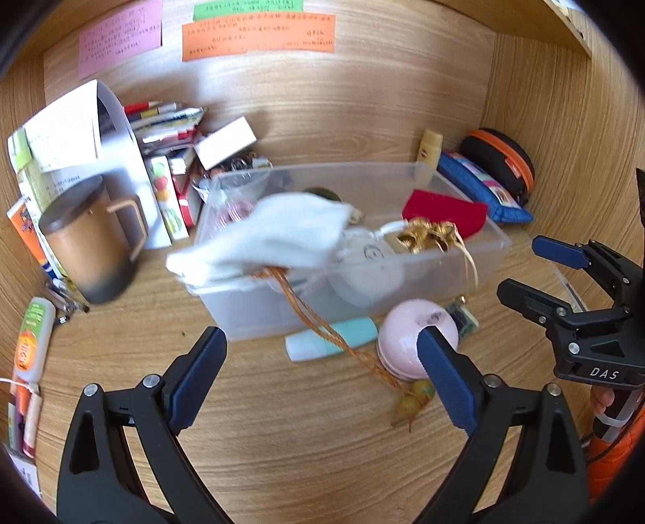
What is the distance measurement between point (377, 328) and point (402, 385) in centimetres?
5.4

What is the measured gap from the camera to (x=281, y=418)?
5.65 inches

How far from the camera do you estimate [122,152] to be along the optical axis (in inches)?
6.54

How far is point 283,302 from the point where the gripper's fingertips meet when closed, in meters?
0.039

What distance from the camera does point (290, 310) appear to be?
0.553 ft

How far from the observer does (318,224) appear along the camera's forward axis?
113 millimetres

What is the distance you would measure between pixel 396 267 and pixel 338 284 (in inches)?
1.58

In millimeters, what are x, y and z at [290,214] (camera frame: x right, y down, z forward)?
(-15, -22, 115)

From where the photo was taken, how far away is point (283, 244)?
4.53 inches

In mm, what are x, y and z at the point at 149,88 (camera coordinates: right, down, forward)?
(-236, -235, 212)

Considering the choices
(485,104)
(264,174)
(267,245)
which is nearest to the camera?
(267,245)

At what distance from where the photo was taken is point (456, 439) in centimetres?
12.7

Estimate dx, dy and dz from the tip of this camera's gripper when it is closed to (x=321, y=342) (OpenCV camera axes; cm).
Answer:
(-0.1, 2.6, 4.6)

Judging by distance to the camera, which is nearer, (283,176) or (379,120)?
(283,176)

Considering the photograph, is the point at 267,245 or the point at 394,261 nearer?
the point at 267,245

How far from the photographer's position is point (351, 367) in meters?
0.176

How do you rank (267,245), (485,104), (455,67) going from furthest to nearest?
(485,104), (455,67), (267,245)

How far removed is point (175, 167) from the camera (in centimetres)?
21.8

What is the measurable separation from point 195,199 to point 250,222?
0.709 feet

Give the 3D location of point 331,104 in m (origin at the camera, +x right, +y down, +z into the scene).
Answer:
(0.013, -0.230, 0.313)

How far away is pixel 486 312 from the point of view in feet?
0.698

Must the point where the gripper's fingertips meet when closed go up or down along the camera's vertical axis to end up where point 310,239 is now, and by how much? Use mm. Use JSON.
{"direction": "up", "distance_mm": 45}

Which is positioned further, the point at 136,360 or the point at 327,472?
the point at 136,360

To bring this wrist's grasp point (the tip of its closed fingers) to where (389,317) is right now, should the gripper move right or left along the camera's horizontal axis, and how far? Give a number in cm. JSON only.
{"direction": "right", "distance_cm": 4.8}

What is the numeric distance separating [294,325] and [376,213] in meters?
0.197

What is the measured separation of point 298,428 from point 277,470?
0.035m

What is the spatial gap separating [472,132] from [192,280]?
0.473 meters
